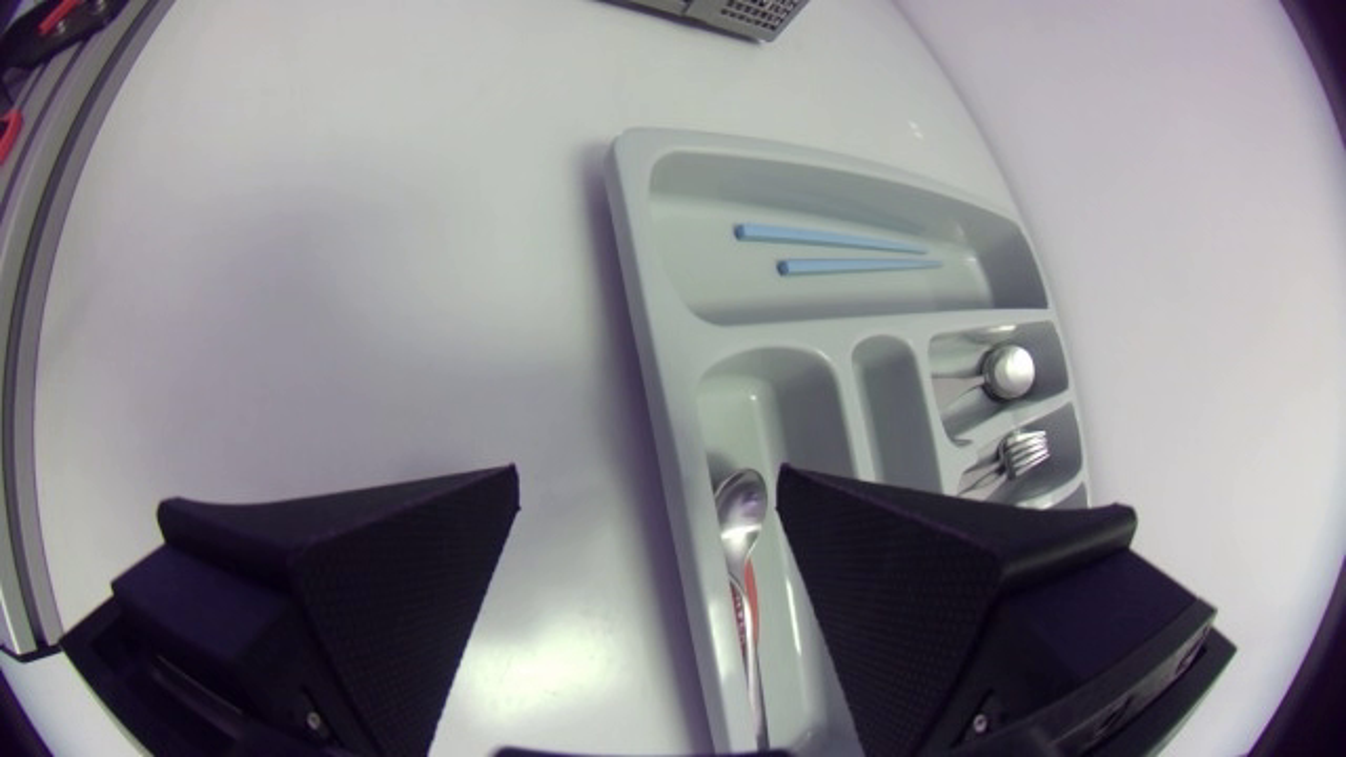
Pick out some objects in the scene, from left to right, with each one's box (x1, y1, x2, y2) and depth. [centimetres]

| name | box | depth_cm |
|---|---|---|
| gray cutlery tray | [608, 128, 1087, 757] | 17.0 |
| metal spoon | [715, 469, 772, 751] | 16.1 |
| blue chopstick | [734, 223, 927, 254] | 21.2 |
| metal spoon | [942, 343, 1035, 402] | 28.6 |
| metal fork | [959, 431, 1049, 496] | 27.8 |

